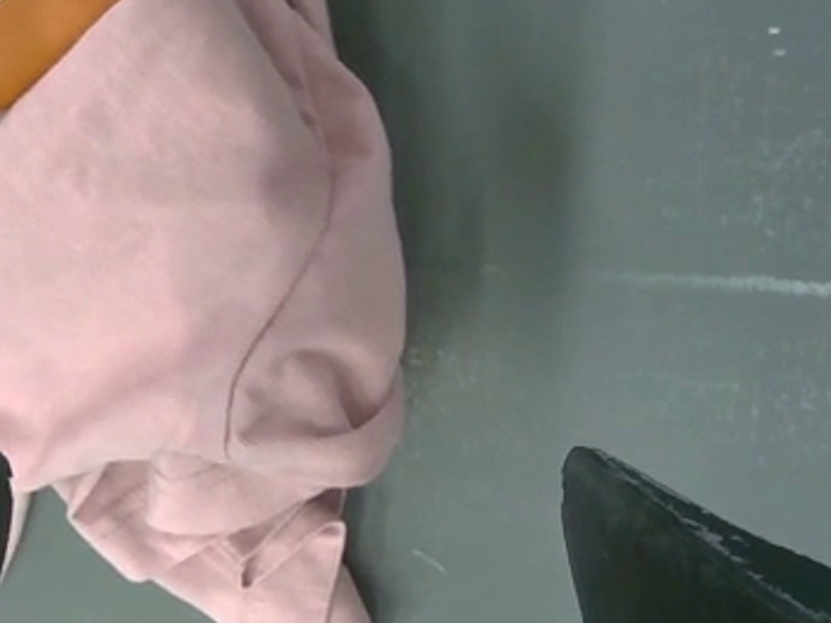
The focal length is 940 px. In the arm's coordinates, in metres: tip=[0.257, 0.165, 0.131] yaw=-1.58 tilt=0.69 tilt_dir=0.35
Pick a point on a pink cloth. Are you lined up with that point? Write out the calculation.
Pink cloth: pixel (125, 282)
Going straight down, the gripper lands at: (350, 388)
Offset right in the image ≈ -0.048 m
Offset up in the image ≈ 0.021 m
Image right, in the arm's axes = (cos(yaw), sin(yaw)) = (cos(-1.58), sin(-1.58)) = (-0.009, -1.000)
Image up, in the arm's axes = (-sin(yaw), cos(yaw)) = (1.000, -0.009)
Move = offset right × image right + offset up × image up = -0.048 × (-0.009, -1.000) + 0.021 × (1.000, -0.009) = (0.021, 0.048) m
Target = tip + move = (0.257, 0.165) + (0.021, 0.048) = (0.278, 0.213) m
Distance to move = √(0.021² + 0.048²) = 0.052 m
Lined up (within 0.02 m)? 0.052 ≥ 0.02, so no
